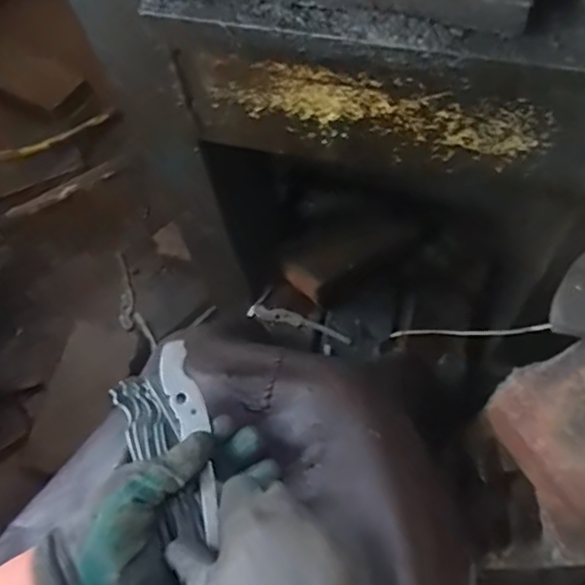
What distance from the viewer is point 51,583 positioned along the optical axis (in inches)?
15.30

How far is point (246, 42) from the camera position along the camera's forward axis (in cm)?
48.2

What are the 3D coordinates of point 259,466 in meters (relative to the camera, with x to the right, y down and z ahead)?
(-0.024, 0.125, 0.429)

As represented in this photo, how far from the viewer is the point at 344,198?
1075mm

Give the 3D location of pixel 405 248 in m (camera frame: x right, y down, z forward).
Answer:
(0.209, -0.082, 1.074)

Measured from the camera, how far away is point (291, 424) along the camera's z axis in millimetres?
465

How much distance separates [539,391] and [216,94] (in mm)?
403

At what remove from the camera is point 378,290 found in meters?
1.11

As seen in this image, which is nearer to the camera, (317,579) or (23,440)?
(317,579)

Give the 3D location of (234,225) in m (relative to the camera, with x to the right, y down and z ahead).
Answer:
(-0.115, -0.135, 1.182)

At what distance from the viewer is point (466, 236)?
106.1 centimetres

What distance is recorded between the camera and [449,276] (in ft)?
3.38

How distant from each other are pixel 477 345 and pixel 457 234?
235 mm

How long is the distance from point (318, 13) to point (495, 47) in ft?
0.46

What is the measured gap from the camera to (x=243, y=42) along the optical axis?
48.4cm

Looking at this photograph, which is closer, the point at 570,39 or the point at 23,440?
the point at 570,39

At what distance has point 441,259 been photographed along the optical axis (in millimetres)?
1082

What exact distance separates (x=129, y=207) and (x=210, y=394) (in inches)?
29.33

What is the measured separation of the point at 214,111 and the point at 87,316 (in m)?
0.63

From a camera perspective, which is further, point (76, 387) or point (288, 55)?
point (76, 387)

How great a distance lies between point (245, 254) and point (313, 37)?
0.79m

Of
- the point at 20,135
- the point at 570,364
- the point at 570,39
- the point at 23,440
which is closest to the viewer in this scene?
the point at 570,39

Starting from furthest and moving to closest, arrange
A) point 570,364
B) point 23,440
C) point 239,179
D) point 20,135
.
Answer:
point 20,135
point 239,179
point 23,440
point 570,364
